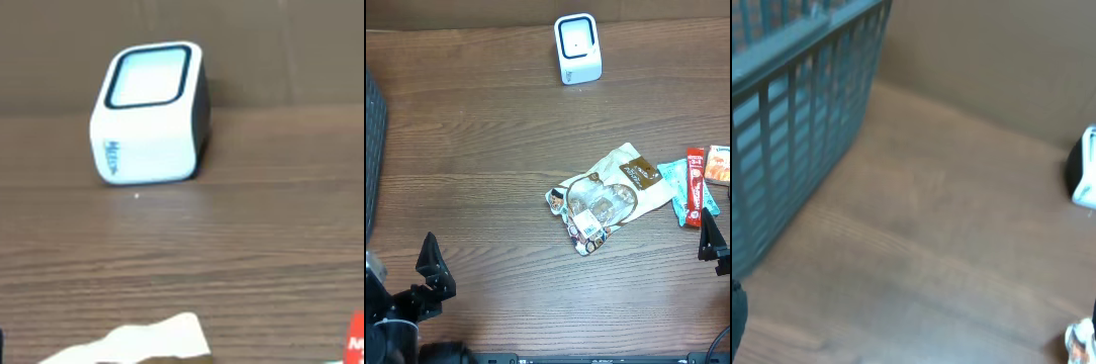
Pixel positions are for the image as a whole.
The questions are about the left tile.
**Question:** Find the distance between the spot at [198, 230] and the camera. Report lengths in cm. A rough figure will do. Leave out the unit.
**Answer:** 48

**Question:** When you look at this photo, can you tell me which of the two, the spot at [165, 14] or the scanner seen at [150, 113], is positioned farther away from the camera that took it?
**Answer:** spot at [165, 14]

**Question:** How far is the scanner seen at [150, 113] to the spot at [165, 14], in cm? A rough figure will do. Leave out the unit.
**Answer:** 17

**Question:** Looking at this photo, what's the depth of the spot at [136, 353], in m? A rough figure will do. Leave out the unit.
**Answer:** 0.36

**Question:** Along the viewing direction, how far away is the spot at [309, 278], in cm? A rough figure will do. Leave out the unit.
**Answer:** 40

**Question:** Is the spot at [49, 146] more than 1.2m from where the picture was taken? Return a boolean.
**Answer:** False

